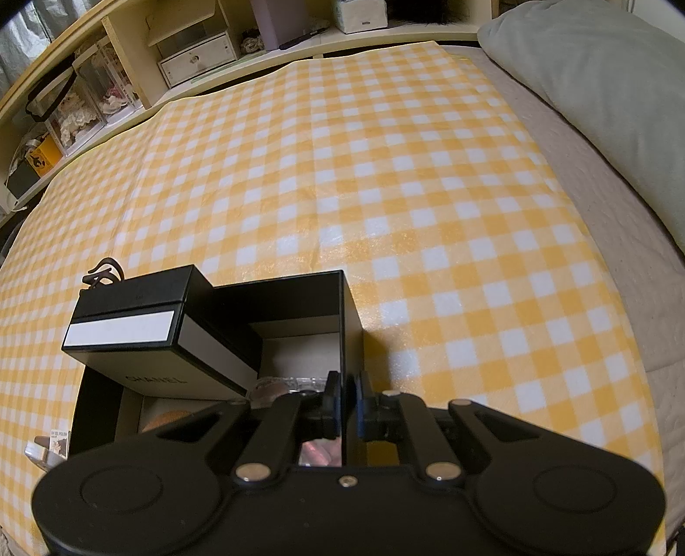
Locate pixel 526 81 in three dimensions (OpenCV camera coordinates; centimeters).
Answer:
(24.8, -27.5, 33.1)

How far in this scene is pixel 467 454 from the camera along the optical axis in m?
0.07

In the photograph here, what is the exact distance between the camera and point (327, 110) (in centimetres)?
36.6

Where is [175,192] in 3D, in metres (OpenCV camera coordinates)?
(-0.205, -0.107, 0.351)

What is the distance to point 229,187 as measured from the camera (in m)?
0.33

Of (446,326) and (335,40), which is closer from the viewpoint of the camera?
(446,326)

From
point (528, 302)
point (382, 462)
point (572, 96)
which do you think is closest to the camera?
point (382, 462)

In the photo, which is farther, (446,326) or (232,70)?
(232,70)

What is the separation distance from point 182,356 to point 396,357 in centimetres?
12.7

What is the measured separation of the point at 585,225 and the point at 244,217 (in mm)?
320

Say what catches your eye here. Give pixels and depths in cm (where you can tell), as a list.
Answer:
- big black box (351,310)
- small black-and-white box (144,341): 13.4 cm

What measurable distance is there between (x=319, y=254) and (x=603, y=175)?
0.31 metres

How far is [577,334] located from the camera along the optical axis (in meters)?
0.18

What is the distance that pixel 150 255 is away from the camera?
307 millimetres

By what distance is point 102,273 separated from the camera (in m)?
0.25

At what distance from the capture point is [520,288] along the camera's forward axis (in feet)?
0.68

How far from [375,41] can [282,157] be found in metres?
0.33

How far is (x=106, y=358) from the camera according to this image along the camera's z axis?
0.15 m
